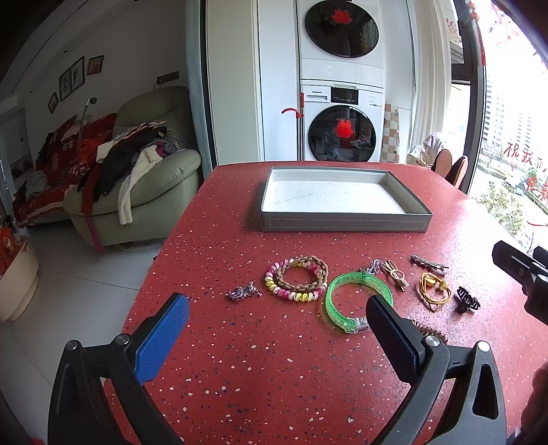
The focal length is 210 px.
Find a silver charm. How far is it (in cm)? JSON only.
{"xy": [240, 292], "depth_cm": 22.5}
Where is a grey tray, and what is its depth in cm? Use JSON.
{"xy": [301, 198], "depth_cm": 40.6}
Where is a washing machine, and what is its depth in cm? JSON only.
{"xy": [343, 115], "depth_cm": 122.0}
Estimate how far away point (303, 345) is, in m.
0.177
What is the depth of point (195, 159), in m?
1.064
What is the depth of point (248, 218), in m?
0.367
